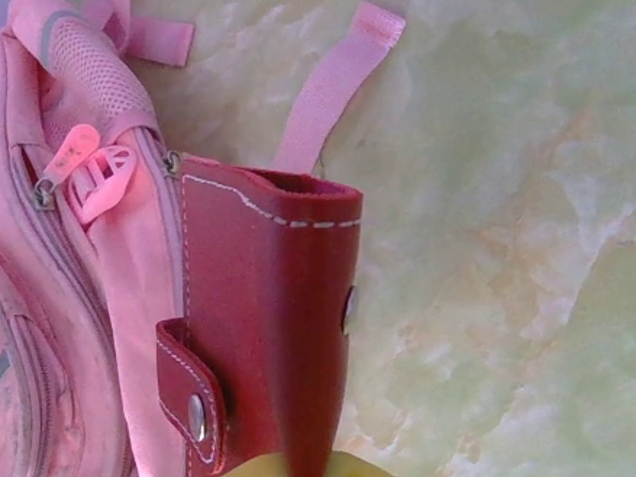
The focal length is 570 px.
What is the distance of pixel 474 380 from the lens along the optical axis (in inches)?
8.55

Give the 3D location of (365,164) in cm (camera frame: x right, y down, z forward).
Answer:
(2.1, -3.3, 25.6)

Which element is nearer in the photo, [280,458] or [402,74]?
[280,458]

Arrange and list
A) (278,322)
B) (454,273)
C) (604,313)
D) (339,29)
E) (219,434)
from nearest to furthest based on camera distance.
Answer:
(278,322) < (219,434) < (604,313) < (454,273) < (339,29)

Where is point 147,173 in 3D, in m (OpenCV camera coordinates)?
(-0.078, -0.030, 0.255)

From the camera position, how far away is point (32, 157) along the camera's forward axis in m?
0.268

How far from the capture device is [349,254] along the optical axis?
0.262 feet

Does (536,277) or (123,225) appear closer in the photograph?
(536,277)

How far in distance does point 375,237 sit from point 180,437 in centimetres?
11.5

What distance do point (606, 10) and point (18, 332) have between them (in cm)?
25.4

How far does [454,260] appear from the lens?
8.93 inches

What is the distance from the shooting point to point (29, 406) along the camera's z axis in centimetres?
21.2

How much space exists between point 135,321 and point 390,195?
4.66 inches

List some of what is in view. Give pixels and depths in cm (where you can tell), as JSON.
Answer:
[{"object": "backpack", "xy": [2, 350], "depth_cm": 22.2}, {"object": "notebook", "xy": [264, 292]}]

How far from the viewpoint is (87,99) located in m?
0.285

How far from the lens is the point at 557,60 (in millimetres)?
212

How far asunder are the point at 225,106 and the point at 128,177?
0.083m

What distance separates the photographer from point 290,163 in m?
0.278
